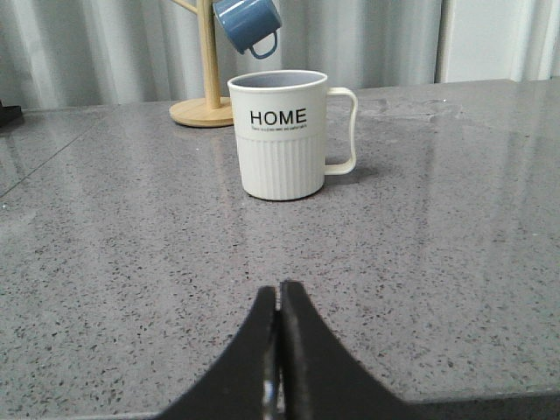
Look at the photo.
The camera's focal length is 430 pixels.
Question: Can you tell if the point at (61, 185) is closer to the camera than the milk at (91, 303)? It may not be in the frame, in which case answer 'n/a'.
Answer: n/a

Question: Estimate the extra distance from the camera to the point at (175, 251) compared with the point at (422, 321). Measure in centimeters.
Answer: 7.6 centimeters

